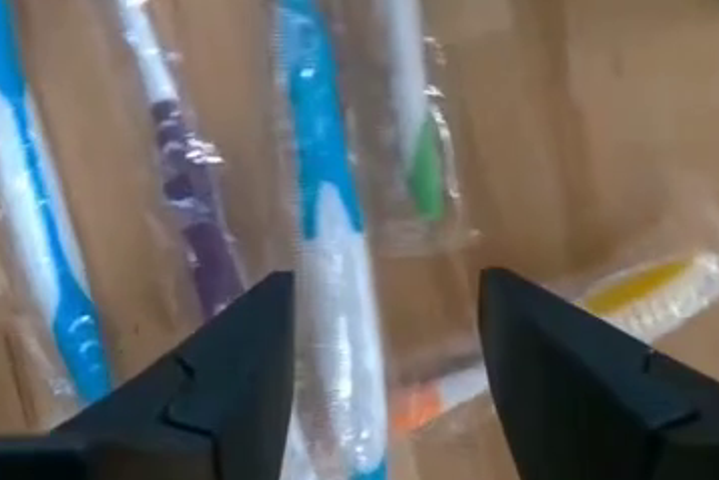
[request] Which way is the blue-and-white toothbrush @ x=322, y=201 from the gripper, left or right?
[reply] Left
[request] gripper pushed 60 mm where it points... still short of the blue-and-white toothbrush @ x=322, y=201? (yes/no)
[reply] No
